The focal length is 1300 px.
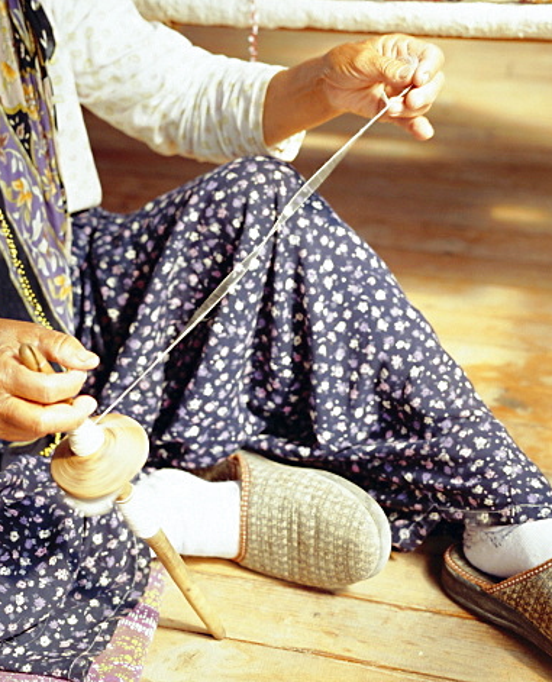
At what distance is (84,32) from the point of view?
1664 millimetres

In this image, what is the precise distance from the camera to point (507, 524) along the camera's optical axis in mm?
1592

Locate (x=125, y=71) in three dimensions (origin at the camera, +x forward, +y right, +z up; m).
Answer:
(1.68, -0.20, 0.35)

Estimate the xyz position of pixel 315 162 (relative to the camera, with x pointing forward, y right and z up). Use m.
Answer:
(2.82, 0.09, 0.39)

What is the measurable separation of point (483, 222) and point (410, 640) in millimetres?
1213

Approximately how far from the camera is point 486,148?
292 cm

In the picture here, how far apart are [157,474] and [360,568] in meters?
0.28

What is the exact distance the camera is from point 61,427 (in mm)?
1143

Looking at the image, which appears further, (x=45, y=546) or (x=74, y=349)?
(x=45, y=546)

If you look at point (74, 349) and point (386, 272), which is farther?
point (386, 272)

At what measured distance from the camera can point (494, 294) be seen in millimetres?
2342

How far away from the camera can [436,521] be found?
5.58 feet

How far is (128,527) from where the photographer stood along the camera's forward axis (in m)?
1.58

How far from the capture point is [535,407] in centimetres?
203

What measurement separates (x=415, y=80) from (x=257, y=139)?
0.24m

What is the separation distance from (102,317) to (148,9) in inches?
28.0

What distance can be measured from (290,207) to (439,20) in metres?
0.72

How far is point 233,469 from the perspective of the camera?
169cm

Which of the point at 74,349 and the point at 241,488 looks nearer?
the point at 74,349

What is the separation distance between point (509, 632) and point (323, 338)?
1.34ft

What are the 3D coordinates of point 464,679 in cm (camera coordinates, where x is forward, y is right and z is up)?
(152, 21, -38)
